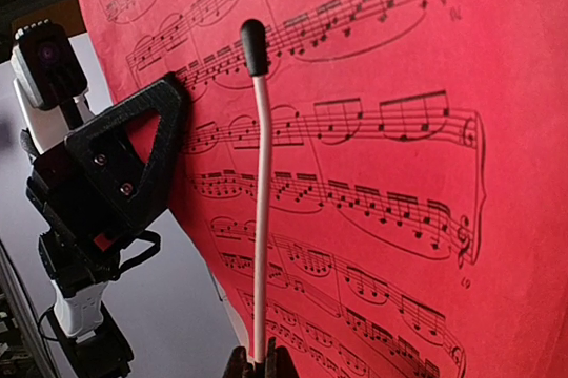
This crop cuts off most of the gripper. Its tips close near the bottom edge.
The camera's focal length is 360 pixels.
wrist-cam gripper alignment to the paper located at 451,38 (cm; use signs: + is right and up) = [+4, +9]
